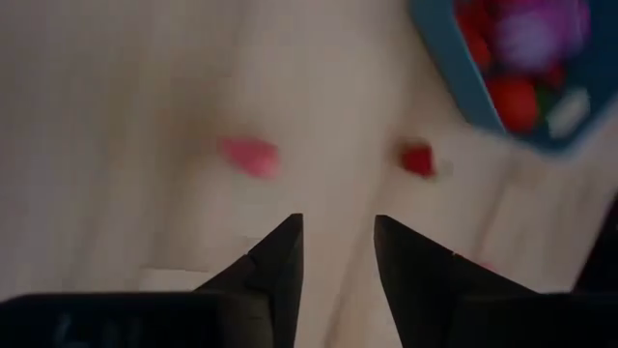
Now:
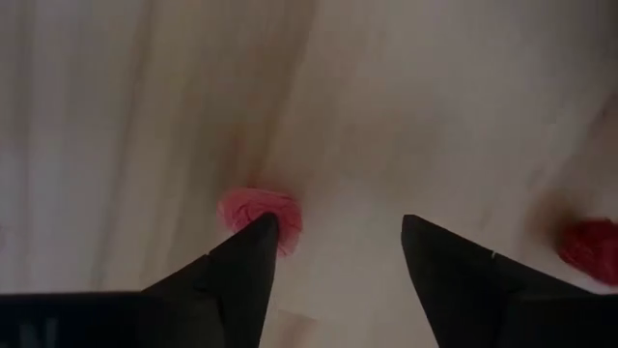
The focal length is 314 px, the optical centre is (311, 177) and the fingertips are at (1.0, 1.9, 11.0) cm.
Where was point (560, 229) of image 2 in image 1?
[400, 151]
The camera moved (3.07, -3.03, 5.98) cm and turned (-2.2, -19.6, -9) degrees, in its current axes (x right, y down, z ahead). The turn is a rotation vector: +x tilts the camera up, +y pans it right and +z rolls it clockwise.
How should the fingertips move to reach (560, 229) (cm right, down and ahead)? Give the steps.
Match in image 1: (400, 151)
Lens distortion: small
Without the rotation = (400, 151) rotated by (2.2, 19.6, 9) degrees = (539, 159)
Shift in y = 159 - 229 = -70 px
Pixels from centre = 159 - 177 = -18 px
Depth = (focal length * move down - pixels from centre * move ahead) / shift = (314 * (-3.03) - (-18) * 5.98) / (-70) = (-951.42 - (-107.64)) / (-70) = -843.78 / (-70) = 12.1 cm
Right of the camera: about 9.8 cm
Down from the camera: about 2.0 cm
From the fingertips = (right, down, depth) - fingertips = (9.8, 2.0, 12.1) - (1.0, 1.9, 11.0) = (8.8, 0.1, 1.1) cm
If I closed now, would that point be between the fingertips? no
